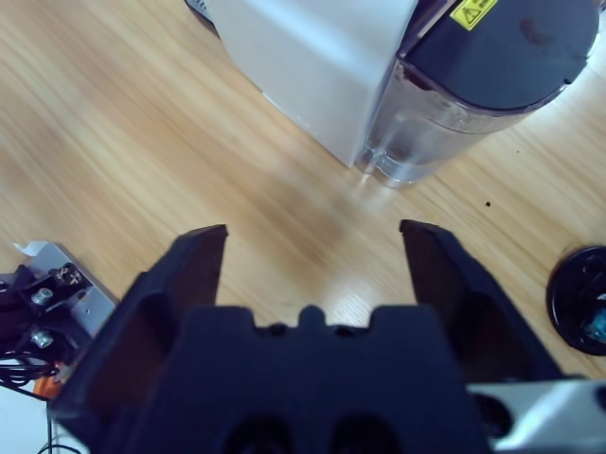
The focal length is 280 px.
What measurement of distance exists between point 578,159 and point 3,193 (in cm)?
63.2

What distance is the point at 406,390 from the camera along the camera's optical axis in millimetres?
44

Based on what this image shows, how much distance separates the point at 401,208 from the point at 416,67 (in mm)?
176

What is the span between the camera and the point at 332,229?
0.294m

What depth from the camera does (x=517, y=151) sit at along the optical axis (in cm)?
29.1

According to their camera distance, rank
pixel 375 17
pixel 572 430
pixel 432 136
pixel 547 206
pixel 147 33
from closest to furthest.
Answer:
pixel 572 430, pixel 375 17, pixel 432 136, pixel 547 206, pixel 147 33

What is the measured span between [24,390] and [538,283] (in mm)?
524

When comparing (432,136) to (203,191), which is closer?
(432,136)

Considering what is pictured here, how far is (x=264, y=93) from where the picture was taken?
11.68 inches

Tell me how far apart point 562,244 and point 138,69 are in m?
0.491

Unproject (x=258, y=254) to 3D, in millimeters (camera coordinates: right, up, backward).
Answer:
(-55, -15, -295)

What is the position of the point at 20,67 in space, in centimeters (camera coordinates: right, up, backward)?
(-34.6, 20.6, -31.4)

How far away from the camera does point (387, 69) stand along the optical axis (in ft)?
0.471

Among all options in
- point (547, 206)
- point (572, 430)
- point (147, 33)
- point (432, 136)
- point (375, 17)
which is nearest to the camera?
point (572, 430)

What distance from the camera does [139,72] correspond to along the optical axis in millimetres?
308

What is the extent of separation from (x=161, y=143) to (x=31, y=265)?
19.0 cm

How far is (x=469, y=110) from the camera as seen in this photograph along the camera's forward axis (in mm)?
129

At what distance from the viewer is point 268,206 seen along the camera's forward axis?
297 mm

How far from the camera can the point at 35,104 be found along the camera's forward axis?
311 millimetres

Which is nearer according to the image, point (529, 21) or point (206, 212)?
point (529, 21)

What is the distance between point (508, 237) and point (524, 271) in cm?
3.8

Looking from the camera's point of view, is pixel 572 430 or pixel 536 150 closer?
pixel 572 430

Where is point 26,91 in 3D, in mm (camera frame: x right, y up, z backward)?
(-333, 175, -313)
